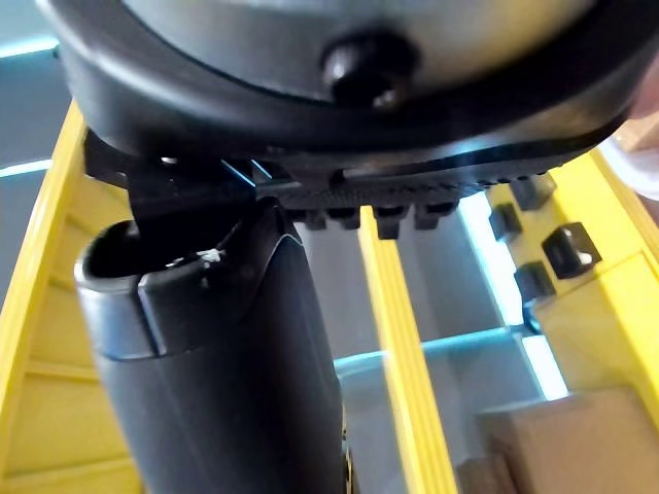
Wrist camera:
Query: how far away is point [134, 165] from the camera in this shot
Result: 3 inches
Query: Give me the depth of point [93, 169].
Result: 3 inches
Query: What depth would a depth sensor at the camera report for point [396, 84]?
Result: 2 inches
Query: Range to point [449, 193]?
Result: 3 inches
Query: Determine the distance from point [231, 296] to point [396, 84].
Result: 2 inches
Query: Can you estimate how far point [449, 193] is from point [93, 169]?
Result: 3 inches
